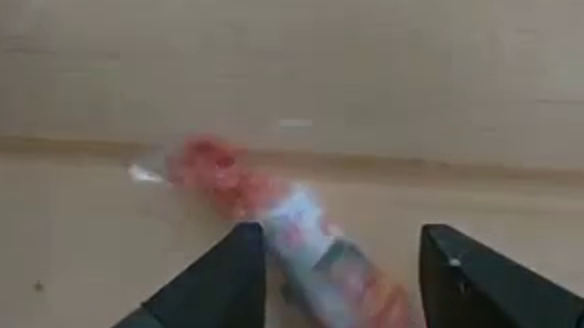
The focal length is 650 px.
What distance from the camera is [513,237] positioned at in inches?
4.64

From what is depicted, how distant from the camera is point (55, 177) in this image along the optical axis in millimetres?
125

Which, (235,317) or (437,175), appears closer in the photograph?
(235,317)

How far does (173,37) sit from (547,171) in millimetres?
72

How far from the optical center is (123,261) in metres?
0.126

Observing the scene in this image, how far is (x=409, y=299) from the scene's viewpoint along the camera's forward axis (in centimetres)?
12.0

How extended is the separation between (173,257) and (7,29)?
54 millimetres

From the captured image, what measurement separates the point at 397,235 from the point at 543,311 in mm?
47

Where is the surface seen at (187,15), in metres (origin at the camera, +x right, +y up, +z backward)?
(-0.019, 0.028, -0.118)

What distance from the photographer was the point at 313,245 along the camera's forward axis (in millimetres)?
115

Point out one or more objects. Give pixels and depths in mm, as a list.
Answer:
- pinkish-tan stick (311, 269): 116 mm

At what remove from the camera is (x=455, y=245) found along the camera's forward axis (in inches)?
3.82

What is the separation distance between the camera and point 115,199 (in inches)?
4.90

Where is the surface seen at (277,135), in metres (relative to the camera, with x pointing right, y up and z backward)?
(-0.003, 0.005, -0.120)

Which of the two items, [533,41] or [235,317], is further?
[533,41]

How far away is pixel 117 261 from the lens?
0.413ft
